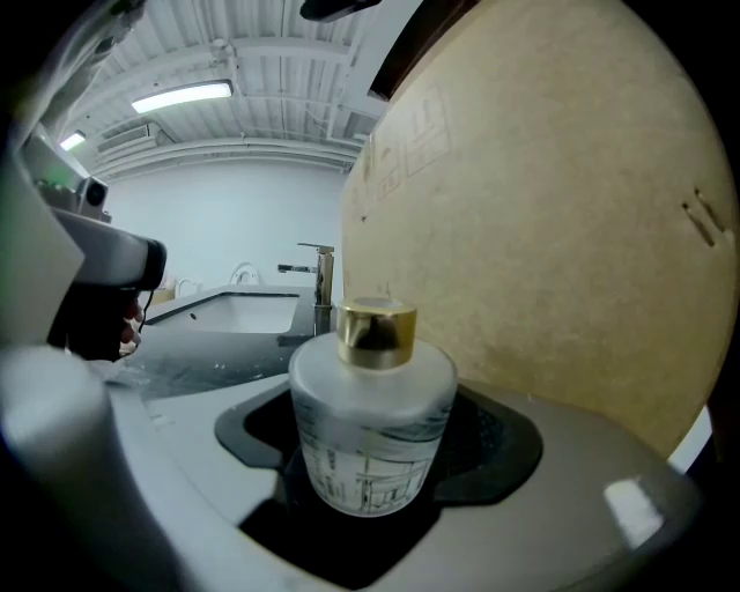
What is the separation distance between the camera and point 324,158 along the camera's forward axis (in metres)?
2.085

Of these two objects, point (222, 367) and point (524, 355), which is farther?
point (222, 367)

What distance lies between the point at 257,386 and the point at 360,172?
280 millimetres

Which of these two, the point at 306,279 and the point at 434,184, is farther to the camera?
the point at 306,279

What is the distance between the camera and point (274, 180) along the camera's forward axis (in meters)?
2.013

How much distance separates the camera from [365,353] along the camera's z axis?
7.1 centimetres

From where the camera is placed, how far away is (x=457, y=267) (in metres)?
0.098

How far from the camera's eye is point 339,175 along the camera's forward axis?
91.68 inches

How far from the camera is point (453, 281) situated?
102 mm

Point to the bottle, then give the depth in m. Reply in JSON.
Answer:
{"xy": [371, 416], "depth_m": 0.057}

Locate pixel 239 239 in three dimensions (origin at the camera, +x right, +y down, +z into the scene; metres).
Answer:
(-1.787, -0.692, 1.947)

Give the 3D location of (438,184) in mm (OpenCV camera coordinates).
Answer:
(43, -71, 101)

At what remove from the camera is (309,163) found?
204.2cm

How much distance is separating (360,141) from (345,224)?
221.6 centimetres

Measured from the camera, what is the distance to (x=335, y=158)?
203.3 cm

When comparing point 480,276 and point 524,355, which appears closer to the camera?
point 524,355

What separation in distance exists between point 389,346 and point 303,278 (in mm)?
2456

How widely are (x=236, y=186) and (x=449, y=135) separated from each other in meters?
2.952
